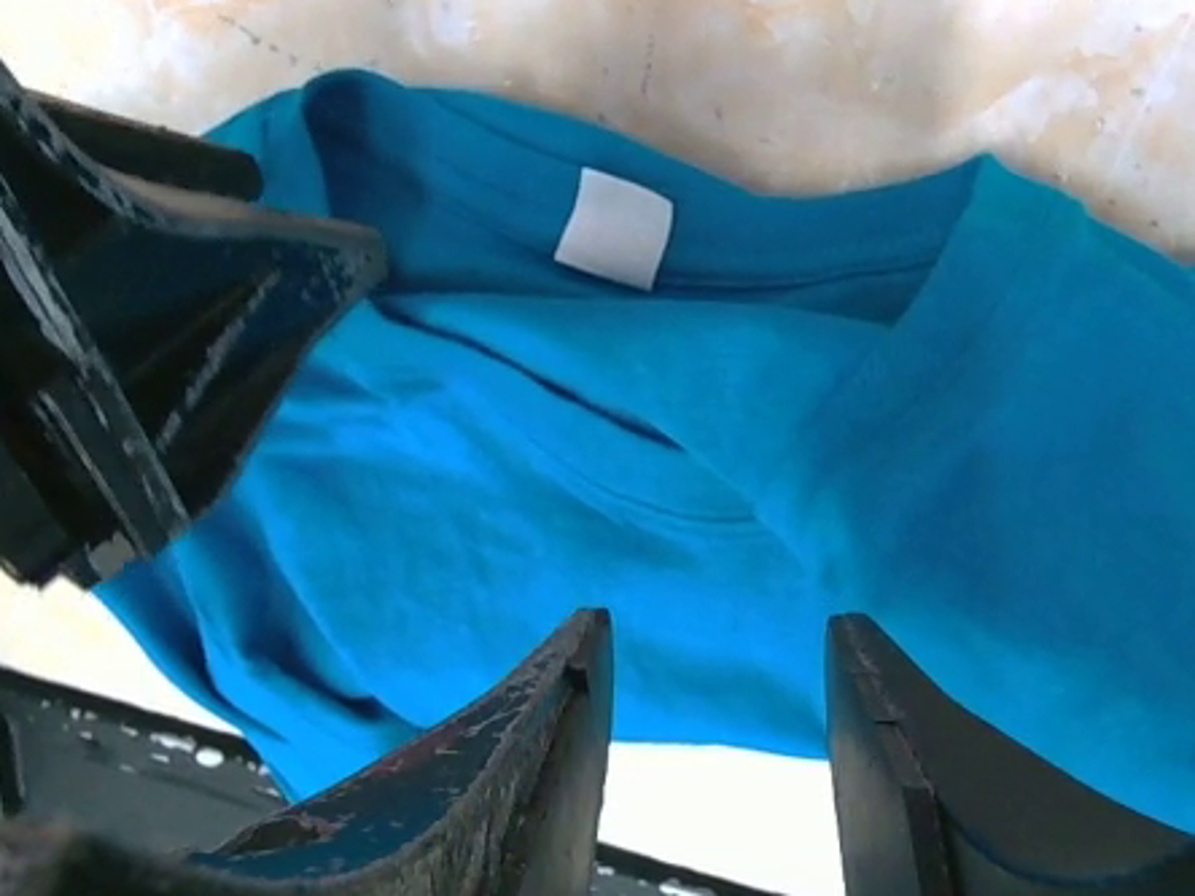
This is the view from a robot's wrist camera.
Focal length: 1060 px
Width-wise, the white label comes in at 25 mm.
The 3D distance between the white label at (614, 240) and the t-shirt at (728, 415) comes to 63 mm.
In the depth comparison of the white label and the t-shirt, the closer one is the t-shirt.
